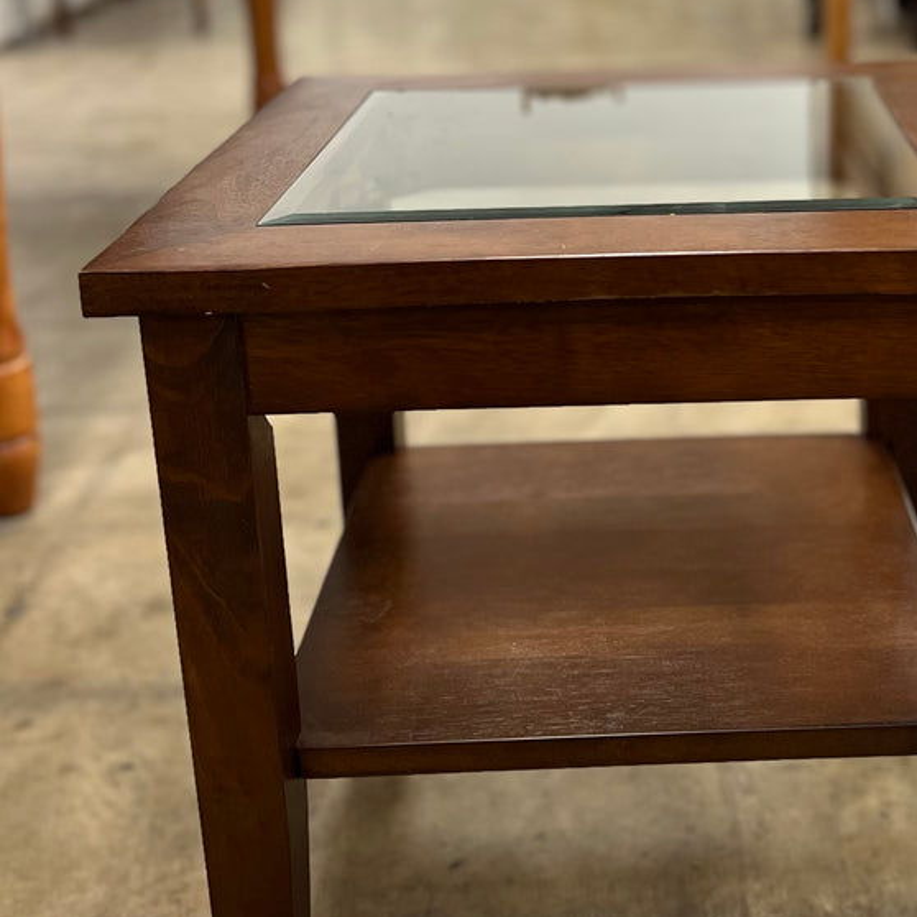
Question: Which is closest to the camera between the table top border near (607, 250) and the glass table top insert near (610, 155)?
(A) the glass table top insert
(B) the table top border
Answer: B

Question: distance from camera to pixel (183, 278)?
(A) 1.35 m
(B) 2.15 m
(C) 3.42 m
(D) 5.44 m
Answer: A

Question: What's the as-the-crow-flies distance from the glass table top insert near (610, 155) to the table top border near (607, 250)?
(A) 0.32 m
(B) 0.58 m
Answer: A

